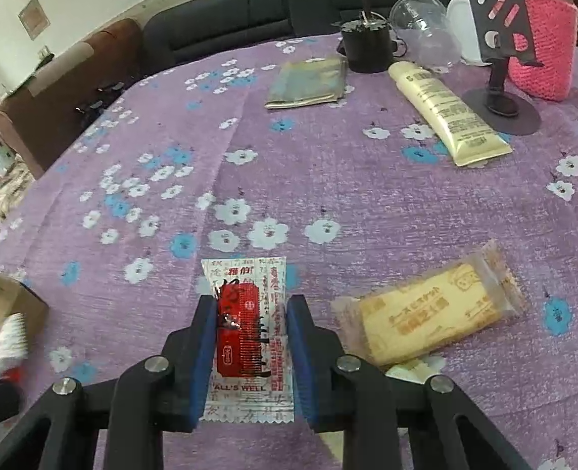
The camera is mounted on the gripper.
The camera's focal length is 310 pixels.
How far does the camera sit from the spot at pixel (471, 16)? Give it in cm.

It's about 22.0 centimetres away.

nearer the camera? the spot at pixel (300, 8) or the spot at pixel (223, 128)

Closer: the spot at pixel (223, 128)

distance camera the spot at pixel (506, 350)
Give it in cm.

Estimated at 11.4 centimetres.

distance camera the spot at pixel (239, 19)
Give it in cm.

Maybe 109.3 centimetres.

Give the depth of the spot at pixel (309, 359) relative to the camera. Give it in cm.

Roughly 8.3 centimetres from the viewpoint.

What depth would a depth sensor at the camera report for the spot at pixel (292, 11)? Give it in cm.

101.1 centimetres, roughly.

